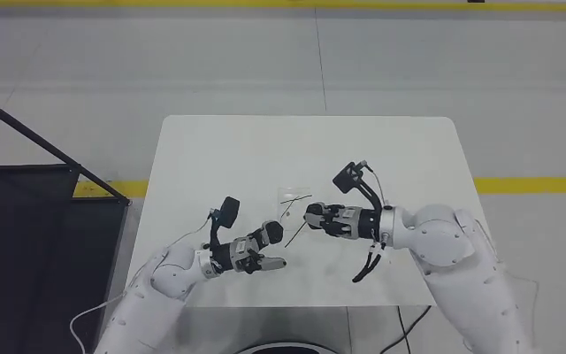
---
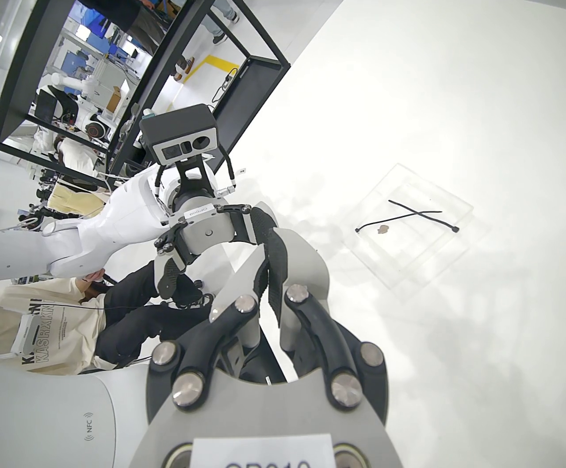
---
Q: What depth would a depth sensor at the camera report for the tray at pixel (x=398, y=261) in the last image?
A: 25.2 cm
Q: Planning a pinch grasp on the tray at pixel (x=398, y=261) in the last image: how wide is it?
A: 12.7 cm
